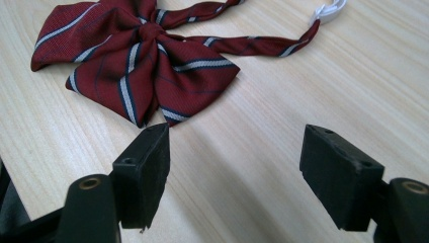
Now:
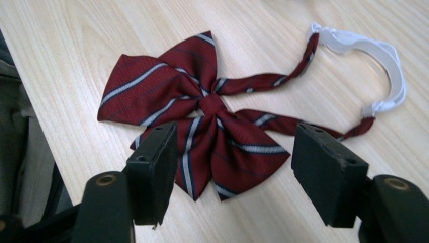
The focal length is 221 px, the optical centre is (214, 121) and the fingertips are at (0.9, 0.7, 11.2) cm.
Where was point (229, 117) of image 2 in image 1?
[170, 39]
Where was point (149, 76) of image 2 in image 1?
[85, 16]
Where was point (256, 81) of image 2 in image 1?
[197, 10]
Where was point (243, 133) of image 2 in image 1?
[187, 51]
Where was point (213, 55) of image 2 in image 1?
out of view
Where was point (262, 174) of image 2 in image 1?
[213, 92]
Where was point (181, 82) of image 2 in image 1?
[118, 15]
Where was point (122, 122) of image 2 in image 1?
[56, 61]
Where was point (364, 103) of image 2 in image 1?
[310, 17]
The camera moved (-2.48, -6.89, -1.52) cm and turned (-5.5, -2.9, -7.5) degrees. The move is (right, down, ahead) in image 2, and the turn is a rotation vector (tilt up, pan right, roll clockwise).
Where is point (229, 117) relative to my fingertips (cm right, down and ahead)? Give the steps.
Same point in image 1: (170, 39)
Lens distortion: small
Corrected for the turn = (170, 39) rotated by (5.5, 2.9, 7.5) degrees = (193, 10)
Disparity in y = 10 − 117 = -107 px
Pixels from centre = 10 − 121 = -111 px
Depth = (focal length × move down − pixels from centre × move ahead) ÷ disparity = (221 × (-6.89) − (-111) × (-1.52)) ÷ (-107) = (-1522.69 − 168.72) ÷ (-107) = -1691.41 ÷ (-107) = 15.8 cm
Right of the camera = (x − centre x) × depth ÷ focal length = (229 − 214) × 15.8 ÷ 221 = 1.1 cm
Down from the camera = (y − centre y) × depth ÷ focal length = (117 − 121) × 15.8 ÷ 221 = -0.3 cm
Offset = (right, down, depth) − fingertips = (1.1, -0.3, 15.8) − (0.9, 0.7, 11.2) = (0.2, -1.0, 4.6) cm
Between the fingers? no
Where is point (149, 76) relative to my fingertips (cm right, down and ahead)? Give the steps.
Same point in image 1: (85, 16)
Lens distortion: small
Corrected for the turn = (85, 16) rotated by (5.5, 2.9, 7.5) degrees = (109, -24)
Disparity in y = -24 − 76 = -100 px
Pixels from centre = -24 − 121 = -145 px
Depth = (focal length × move down − pixels from centre × move ahead) ÷ disparity = (221 × (-6.89) − (-145) × (-1.52)) ÷ (-100) = (-1522.69 − 220.4) ÷ (-100) = -1743.09 ÷ (-100) = 17.4 cm
Right of the camera = (x − centre x) × depth ÷ focal length = (149 − 214) × 17.4 ÷ 221 = -5.1 cm
Down from the camera = (y − centre y) × depth ÷ focal length = (76 − 121) × 17.4 ÷ 221 = -3.5 cm
Offset = (right, down, depth) − fingertips = (-5.1, -3.5, 17.4) − (0.9, 0.7, 11.2) = (-6.0, -4.2, 6.2) cm
Between the fingers? no
